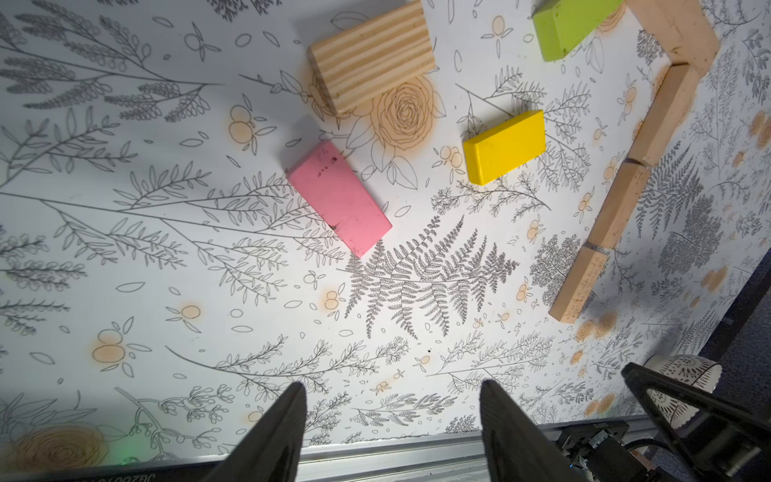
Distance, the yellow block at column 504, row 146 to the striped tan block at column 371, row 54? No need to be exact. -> Approx. 10 cm.
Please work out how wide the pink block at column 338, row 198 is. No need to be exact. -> Approx. 3 cm.
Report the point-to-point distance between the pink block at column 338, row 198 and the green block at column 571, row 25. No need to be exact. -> Approx. 18 cm.
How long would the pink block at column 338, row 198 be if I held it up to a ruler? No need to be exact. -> Approx. 6 cm.
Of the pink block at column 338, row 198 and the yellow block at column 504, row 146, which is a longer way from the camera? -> The yellow block.
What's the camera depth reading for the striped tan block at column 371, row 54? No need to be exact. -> Approx. 13 cm.
